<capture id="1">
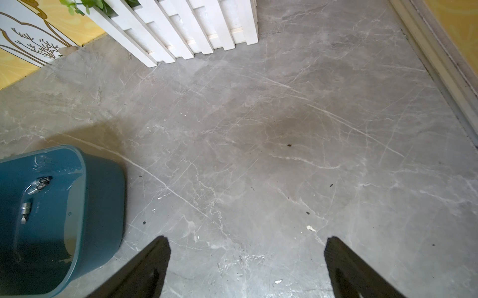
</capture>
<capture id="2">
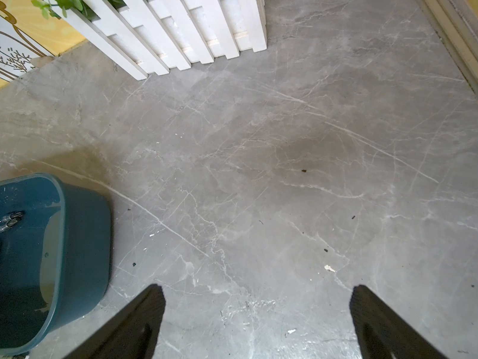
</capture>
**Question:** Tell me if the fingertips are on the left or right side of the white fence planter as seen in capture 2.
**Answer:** Right.

